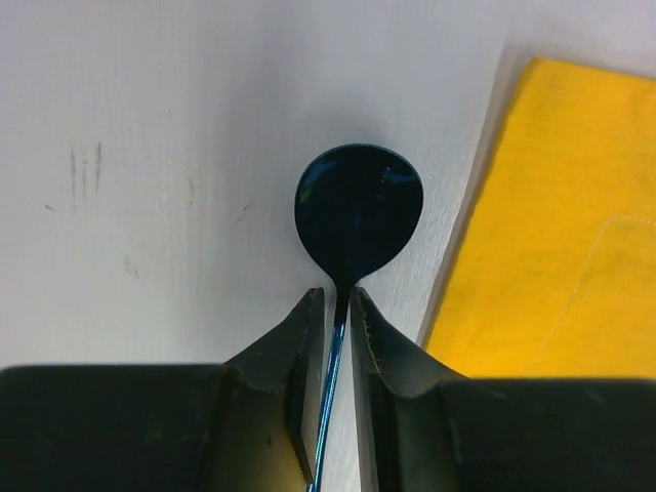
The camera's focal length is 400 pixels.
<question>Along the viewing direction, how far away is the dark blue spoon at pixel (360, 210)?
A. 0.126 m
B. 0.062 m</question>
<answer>A.</answer>
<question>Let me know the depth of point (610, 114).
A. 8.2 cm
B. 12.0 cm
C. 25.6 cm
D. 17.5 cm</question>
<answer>B.</answer>
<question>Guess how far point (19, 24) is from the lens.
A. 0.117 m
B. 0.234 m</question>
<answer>A.</answer>
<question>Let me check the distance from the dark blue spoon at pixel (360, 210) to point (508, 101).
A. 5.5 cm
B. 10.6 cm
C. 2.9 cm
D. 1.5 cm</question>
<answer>A.</answer>
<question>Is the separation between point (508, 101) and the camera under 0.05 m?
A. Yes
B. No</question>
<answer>B.</answer>
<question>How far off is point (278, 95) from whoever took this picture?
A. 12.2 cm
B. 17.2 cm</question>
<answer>A.</answer>
